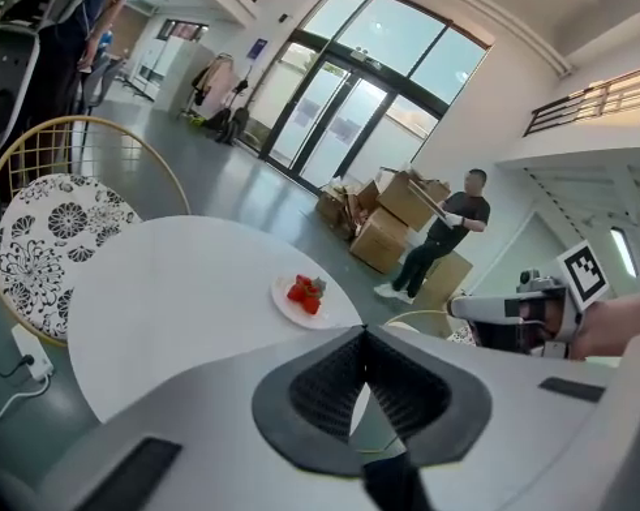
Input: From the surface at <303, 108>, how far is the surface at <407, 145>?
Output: ~2.08 m
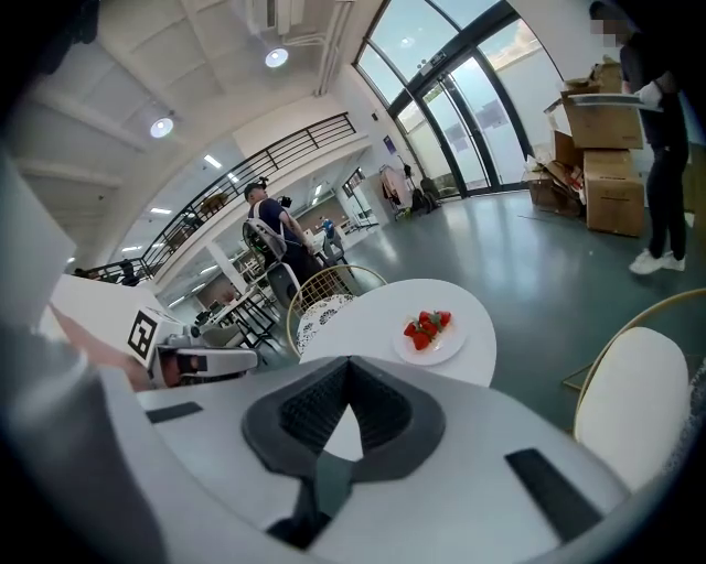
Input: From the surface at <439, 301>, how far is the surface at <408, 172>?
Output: ~4.01 m
